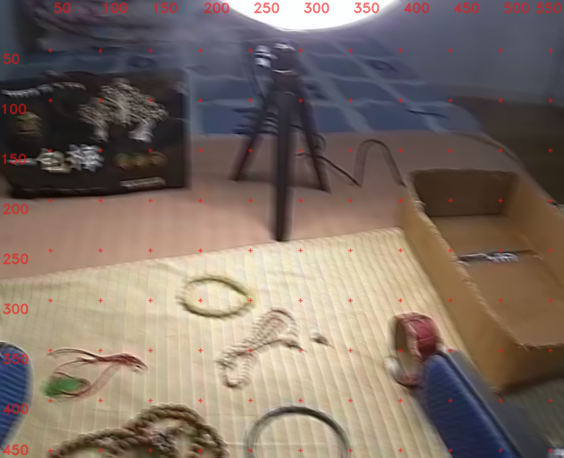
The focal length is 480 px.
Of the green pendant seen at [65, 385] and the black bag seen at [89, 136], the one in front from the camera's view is the green pendant.
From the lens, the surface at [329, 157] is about 0.666m away.
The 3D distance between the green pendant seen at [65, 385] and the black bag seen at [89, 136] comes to 0.297m.
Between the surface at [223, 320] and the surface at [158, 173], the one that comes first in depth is the surface at [223, 320].
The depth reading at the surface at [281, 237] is 0.516m.
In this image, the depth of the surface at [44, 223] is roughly 0.487m.
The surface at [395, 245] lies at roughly 0.510m from the camera.
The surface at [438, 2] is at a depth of 1.677m.
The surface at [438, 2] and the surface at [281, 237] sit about 1.592m from each other.
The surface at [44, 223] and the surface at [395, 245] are 0.385m apart.
